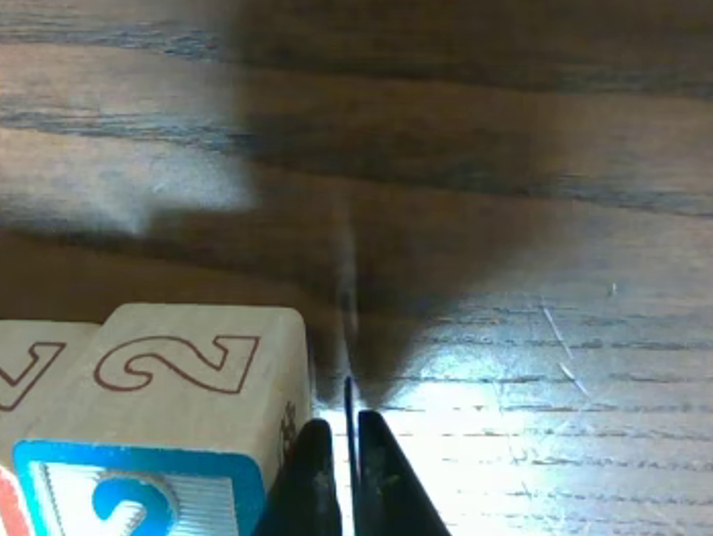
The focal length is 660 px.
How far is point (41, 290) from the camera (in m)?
0.101
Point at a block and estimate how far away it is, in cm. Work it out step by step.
Position in the image: (149, 459)
Endpoints: (17, 451), (286, 451)
Apparent size = 286 - 17 = 269 px
Real size ~ 3.1 cm
Distance from the camera = focal length * real size / apparent size = 660 * 3.1 / 269 = 7.6 cm
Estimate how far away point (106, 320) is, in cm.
9.7
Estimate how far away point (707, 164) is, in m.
0.081
